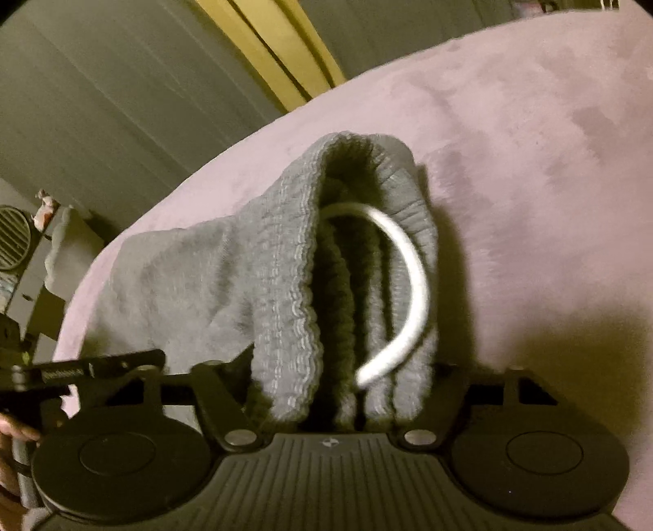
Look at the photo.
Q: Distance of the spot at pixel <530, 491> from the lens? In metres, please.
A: The spot at pixel <530, 491> appears at a camera distance of 0.036 m.
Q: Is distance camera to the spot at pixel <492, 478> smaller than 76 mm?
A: Yes
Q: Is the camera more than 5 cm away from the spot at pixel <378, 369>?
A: Yes
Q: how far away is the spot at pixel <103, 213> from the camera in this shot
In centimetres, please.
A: Along the camera's viewing axis, the spot at pixel <103, 213> is 137.8 cm out.
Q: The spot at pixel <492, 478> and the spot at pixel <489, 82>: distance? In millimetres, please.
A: Measured point to point, the spot at pixel <492, 478> and the spot at pixel <489, 82> are 316 mm apart.
